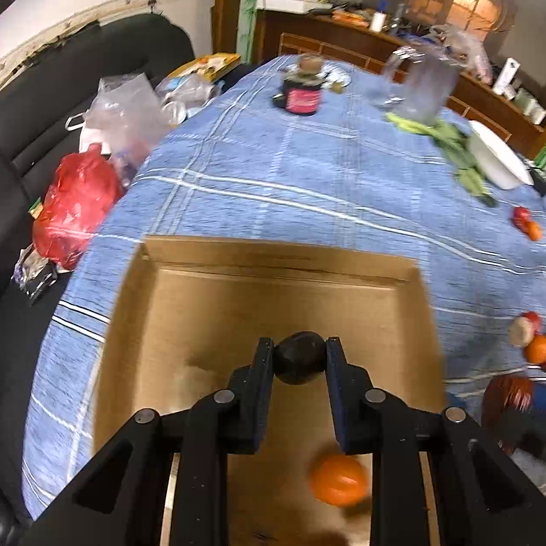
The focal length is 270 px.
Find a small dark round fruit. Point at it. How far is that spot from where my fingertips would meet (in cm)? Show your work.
Where the fingertips would meet: pixel (299, 344), depth: about 13.1 cm
Small dark round fruit: pixel (298, 363), depth: about 10.9 cm
Forward = object depth - fingertip depth = 10.9 - 13.1 = -2.2 cm
Right of the fingertips: about 0.0 cm
Down from the fingertips: about 0.3 cm
Straight-line distance = sqrt(forward^2 + right^2 + down^2) = sqrt((-2.2)^2 + 0.0^2 + 0.3^2) = 2.2 cm
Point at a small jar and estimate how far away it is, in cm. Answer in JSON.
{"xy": [300, 96], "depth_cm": 29.4}
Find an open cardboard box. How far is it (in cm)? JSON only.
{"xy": [196, 312], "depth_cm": 17.5}
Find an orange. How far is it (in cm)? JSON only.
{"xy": [337, 479], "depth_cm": 11.3}
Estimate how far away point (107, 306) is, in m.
0.157
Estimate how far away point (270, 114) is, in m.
0.304
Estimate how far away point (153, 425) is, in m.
0.062
